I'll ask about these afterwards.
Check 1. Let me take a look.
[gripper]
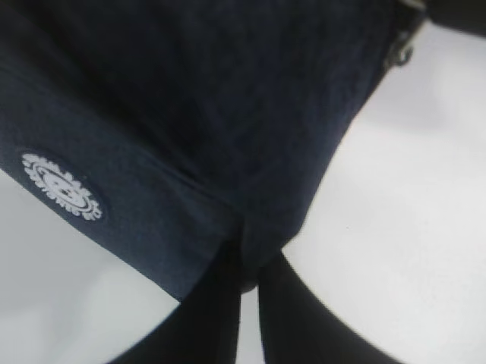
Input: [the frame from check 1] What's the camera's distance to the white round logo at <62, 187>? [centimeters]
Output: 14.2
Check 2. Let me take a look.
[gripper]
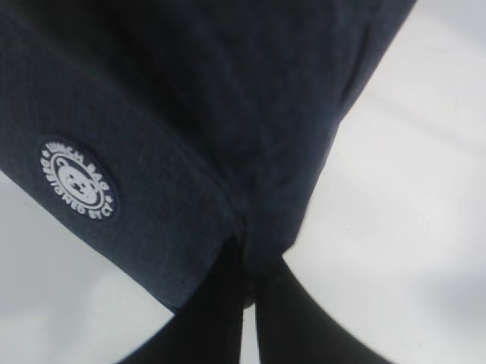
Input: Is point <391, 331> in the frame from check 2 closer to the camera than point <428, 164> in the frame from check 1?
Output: yep
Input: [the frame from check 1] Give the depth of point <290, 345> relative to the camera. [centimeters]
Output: 6.6
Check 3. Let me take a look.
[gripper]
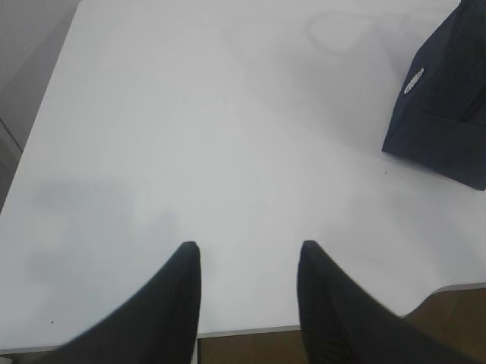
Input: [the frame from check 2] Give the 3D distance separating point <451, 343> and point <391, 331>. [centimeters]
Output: 3.7
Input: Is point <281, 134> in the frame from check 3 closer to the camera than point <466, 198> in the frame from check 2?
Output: nope
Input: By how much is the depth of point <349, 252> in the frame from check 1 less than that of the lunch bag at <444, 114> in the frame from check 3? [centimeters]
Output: 15.2
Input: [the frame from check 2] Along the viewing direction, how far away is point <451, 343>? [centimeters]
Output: 21.8
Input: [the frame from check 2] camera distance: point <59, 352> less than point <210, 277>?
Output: nope
